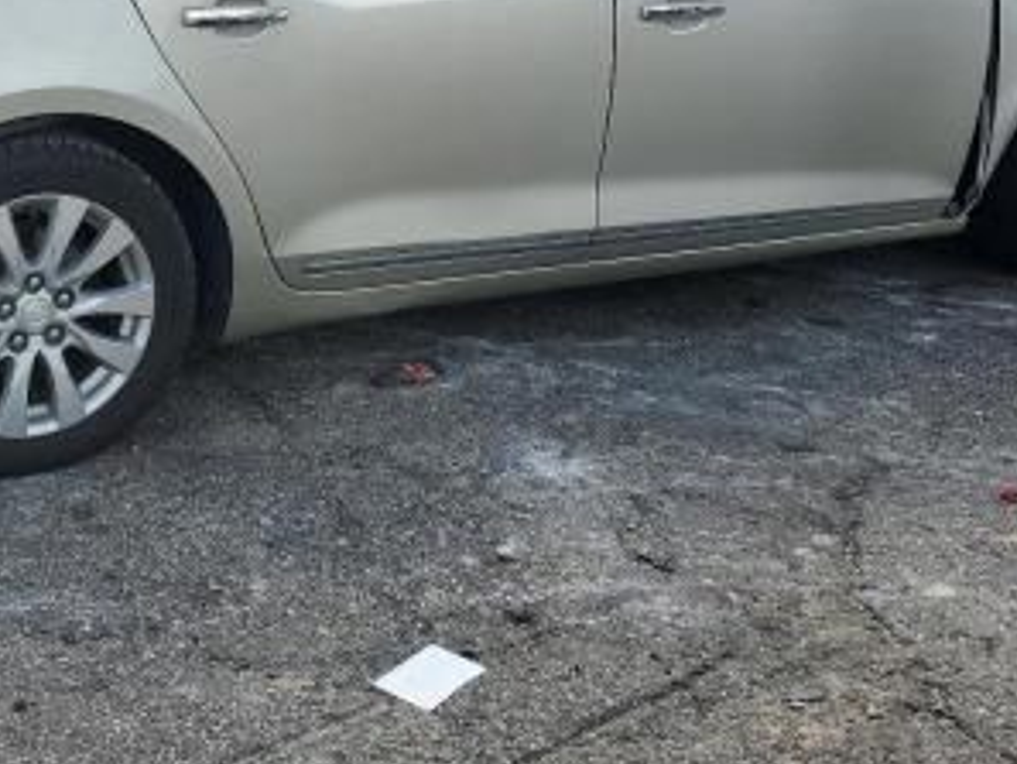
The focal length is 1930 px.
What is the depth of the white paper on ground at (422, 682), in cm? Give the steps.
Edge pixels: (374, 686), (483, 667)
Real size ~ 17.5 cm
Apparent size = sqrt((483 - 374)**2 + (686 - 667)**2) = 111 px
Distance from the camera = focal length * real size / apparent size = 1930 * 17.5 / 111 = 304.3 cm
